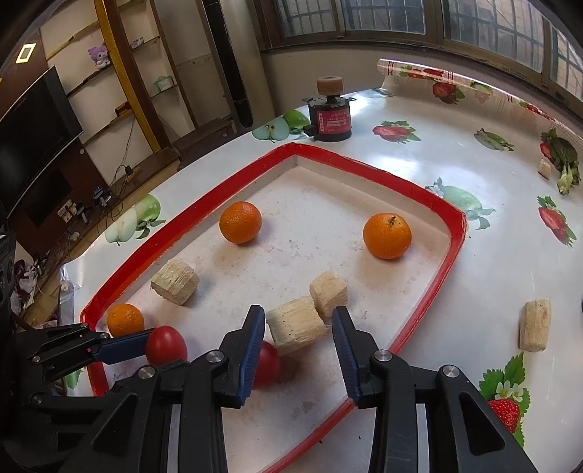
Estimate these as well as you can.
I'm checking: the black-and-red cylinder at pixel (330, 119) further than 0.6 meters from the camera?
No
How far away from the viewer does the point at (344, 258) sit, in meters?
~0.174 meters
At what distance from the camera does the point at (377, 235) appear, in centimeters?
~15.3 centimeters
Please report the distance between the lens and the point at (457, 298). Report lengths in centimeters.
~13.3 centimeters
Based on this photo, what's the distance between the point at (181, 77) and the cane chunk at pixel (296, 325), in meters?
~2.152 meters
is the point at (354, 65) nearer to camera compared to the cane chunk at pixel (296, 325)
No
